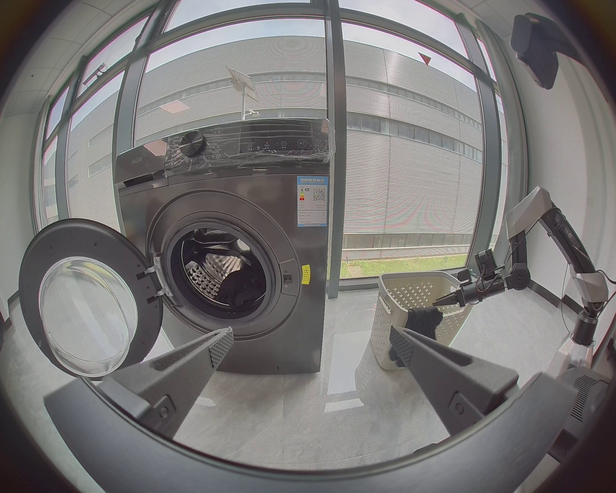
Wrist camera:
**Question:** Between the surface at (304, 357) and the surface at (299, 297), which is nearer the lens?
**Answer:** The surface at (299, 297)

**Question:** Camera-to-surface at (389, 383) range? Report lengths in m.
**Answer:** 0.511 m

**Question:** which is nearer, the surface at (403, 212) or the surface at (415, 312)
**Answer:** The surface at (415, 312)

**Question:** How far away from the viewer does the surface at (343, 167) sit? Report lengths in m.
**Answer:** 0.812 m

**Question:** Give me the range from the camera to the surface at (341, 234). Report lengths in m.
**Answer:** 0.933 m

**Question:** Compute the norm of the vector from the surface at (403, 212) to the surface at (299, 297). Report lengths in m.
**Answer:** 0.981 m

